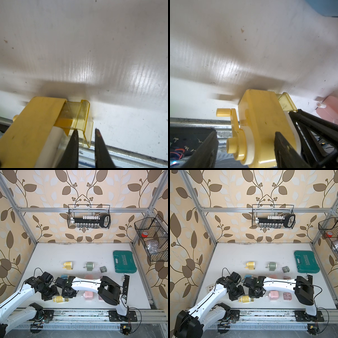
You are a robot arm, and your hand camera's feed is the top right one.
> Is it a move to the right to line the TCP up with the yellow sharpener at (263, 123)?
yes
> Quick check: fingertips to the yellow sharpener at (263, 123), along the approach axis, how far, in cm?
about 1.2 cm
